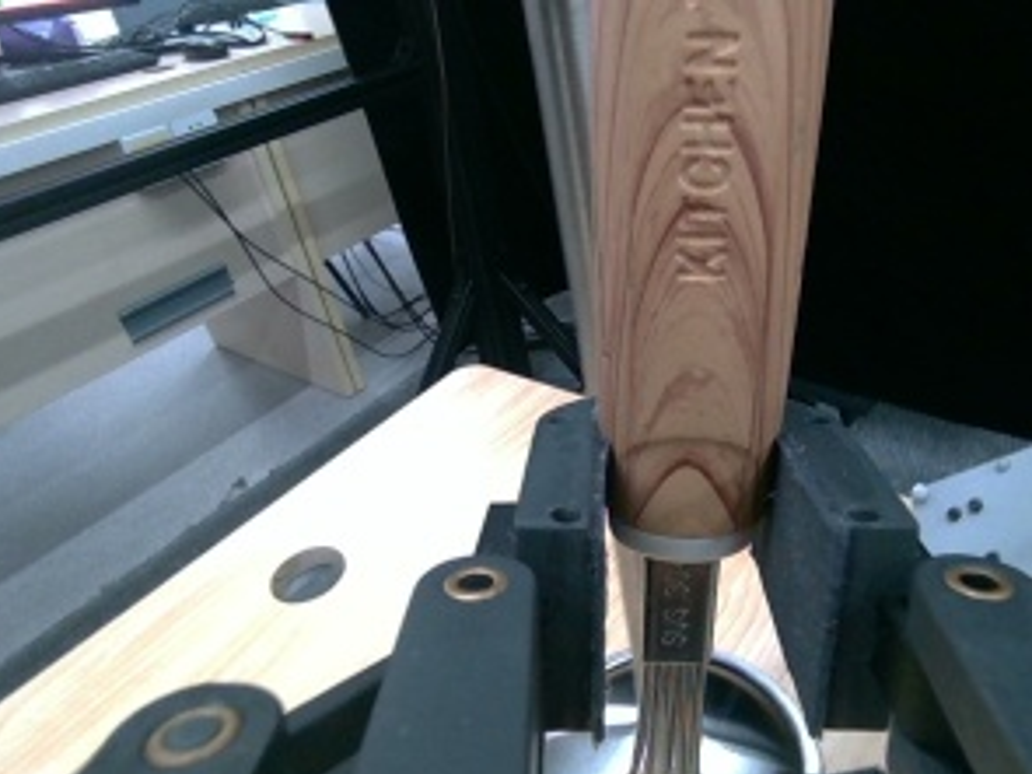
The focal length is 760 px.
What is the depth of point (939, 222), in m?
1.10
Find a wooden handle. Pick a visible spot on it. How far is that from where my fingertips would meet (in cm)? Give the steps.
Where the fingertips would meet: at (675, 464), depth ≈ 11.2 cm
Wooden handle: at (711, 64), depth ≈ 7.7 cm
Forward = object depth - fingertip depth = 7.7 - 11.2 = -3.5 cm
Right of the fingertips ≈ 0.0 cm
Down from the fingertips ≈ -4.3 cm
Distance = sqrt(forward^2 + right^2 + down^2) = sqrt((-3.5)^2 + 0.0^2 + (-4.3)^2) = 5.5 cm
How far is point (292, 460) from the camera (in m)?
1.56
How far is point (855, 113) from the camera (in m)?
1.07
